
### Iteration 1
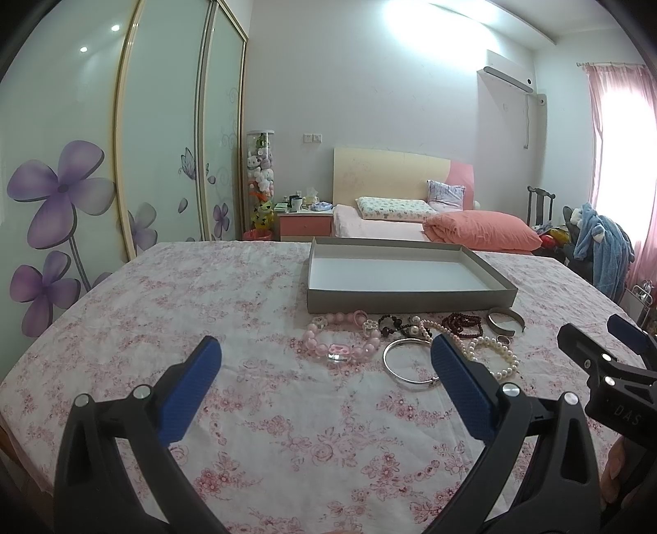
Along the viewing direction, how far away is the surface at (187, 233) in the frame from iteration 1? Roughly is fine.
Approximately 1336mm.


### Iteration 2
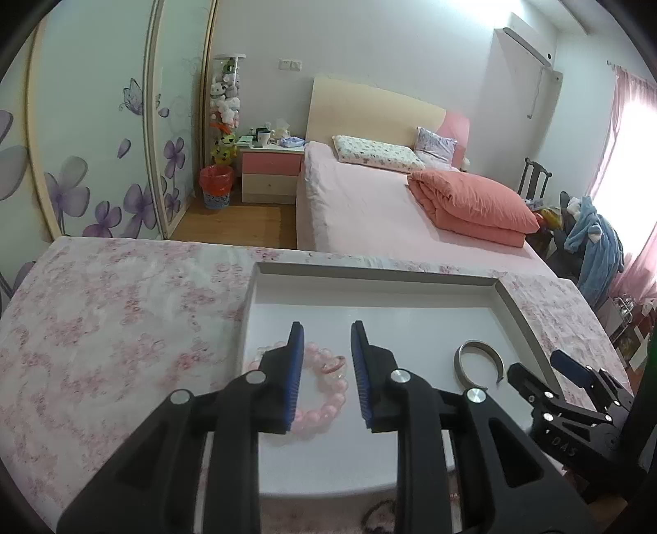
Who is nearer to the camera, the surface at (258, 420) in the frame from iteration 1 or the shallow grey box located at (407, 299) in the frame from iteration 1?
The surface at (258, 420) in the frame from iteration 1, by the look of it.

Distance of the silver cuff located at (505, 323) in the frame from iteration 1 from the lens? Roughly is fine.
Looks like 291mm.


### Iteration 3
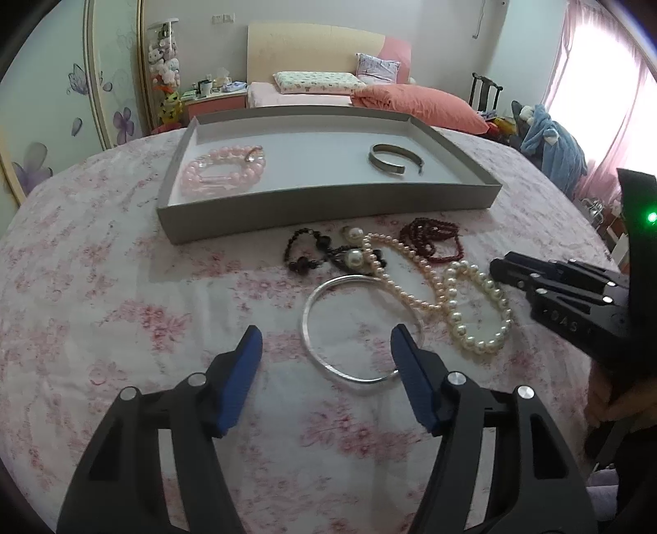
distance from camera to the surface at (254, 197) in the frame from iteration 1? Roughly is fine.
About 2126mm from the camera.

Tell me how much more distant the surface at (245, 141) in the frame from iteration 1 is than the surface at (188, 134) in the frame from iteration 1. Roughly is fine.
Approximately 893mm.


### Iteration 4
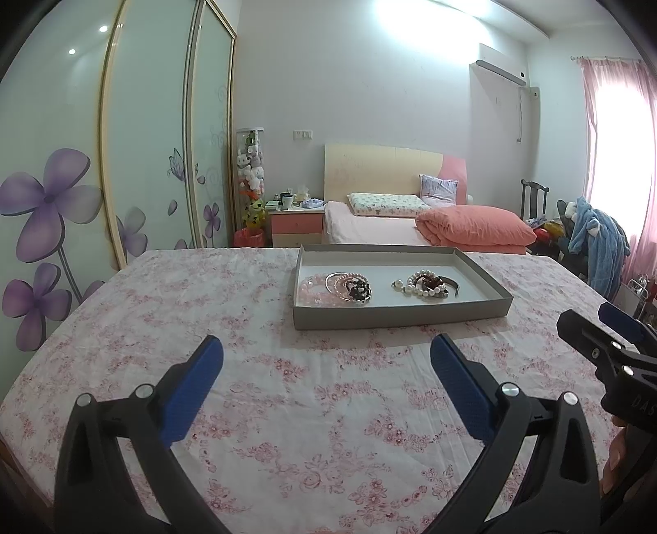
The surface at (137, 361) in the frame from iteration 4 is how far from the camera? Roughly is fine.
Somewhere near 221mm.

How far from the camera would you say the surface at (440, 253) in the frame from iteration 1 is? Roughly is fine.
Roughly 494mm from the viewpoint.

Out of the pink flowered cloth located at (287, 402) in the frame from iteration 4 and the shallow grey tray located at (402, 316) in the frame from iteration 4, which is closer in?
It's the pink flowered cloth.

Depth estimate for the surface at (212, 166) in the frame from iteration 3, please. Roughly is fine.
Maybe 225mm.

